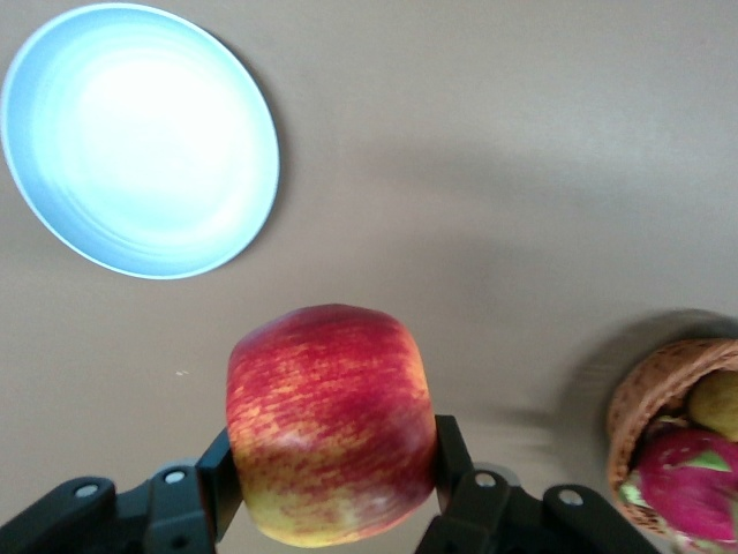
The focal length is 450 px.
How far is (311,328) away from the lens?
5.29 inches

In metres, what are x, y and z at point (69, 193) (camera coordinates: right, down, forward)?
(-0.241, -0.071, 0.353)

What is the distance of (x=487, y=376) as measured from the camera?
453mm

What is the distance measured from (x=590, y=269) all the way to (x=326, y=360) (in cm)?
36.8

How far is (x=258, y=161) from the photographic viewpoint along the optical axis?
1.150 ft

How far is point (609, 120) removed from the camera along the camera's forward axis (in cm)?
37.2

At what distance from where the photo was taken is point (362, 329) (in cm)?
13.6

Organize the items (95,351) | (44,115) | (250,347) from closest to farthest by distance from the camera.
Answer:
(250,347)
(44,115)
(95,351)

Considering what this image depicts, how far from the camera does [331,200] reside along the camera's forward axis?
379 mm

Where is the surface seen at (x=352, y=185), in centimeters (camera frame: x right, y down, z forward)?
(-1.7, -8.1, 37.6)

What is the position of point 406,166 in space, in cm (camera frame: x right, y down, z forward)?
(2.8, -9.6, 37.4)

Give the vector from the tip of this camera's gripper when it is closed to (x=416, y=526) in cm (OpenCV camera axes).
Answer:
(6.2, 22.5, 35.7)

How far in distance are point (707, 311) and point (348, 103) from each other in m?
0.404

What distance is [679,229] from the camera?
1.349ft

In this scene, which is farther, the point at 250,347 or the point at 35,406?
the point at 35,406

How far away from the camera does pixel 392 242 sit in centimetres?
39.6

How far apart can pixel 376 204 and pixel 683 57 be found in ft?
0.902

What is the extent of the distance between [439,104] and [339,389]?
0.301 metres

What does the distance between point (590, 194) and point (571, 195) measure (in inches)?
0.71

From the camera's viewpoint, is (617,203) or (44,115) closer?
(44,115)

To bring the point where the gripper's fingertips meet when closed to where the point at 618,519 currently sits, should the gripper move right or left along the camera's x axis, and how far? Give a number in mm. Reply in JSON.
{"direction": "right", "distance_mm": 65}

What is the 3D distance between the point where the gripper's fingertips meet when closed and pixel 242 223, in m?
0.248

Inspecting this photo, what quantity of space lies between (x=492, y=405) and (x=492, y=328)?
0.297 ft

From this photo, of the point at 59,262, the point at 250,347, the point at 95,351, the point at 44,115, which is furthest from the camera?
the point at 95,351

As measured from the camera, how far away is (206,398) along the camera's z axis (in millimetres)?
439

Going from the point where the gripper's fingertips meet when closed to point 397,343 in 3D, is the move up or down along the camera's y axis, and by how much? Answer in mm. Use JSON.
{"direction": "up", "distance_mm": 43}
